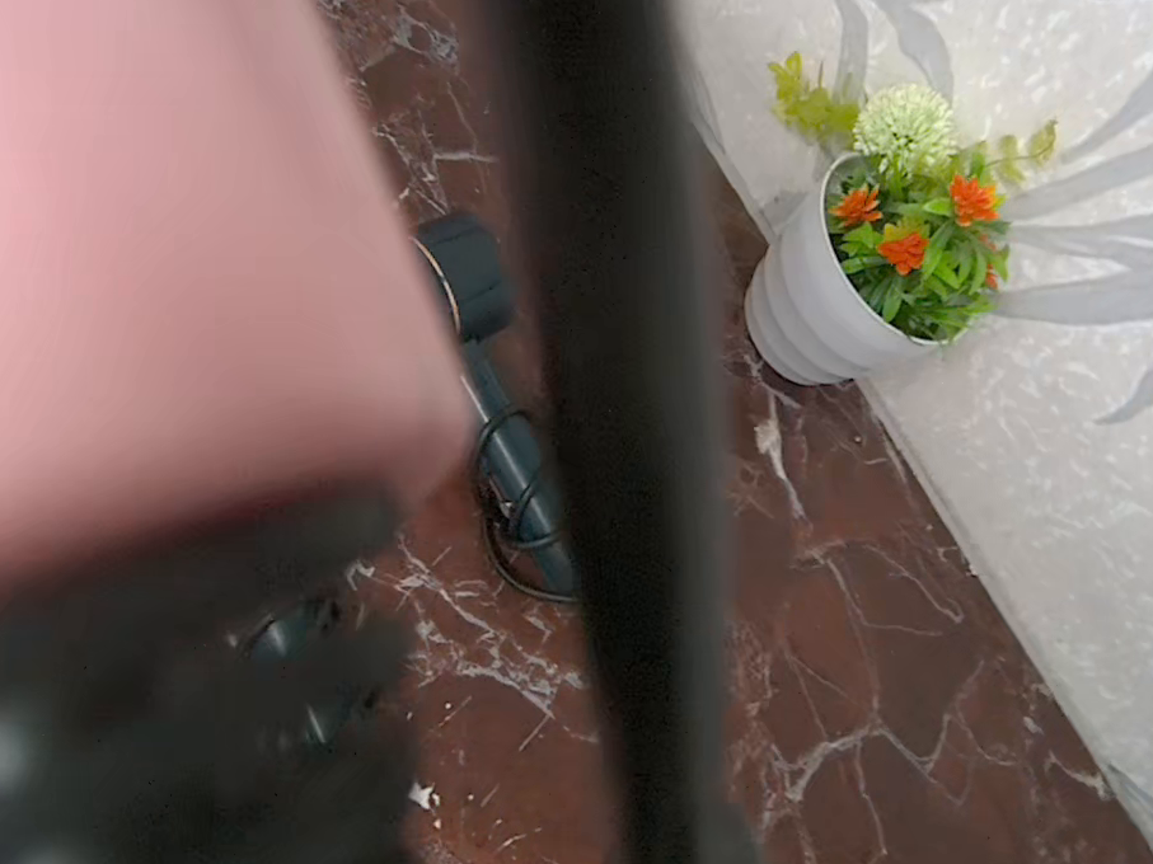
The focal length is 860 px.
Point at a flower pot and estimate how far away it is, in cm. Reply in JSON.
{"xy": [818, 332], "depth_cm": 54.4}
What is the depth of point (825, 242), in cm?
50.8
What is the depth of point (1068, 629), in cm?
63.7
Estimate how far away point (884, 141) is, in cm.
53.3
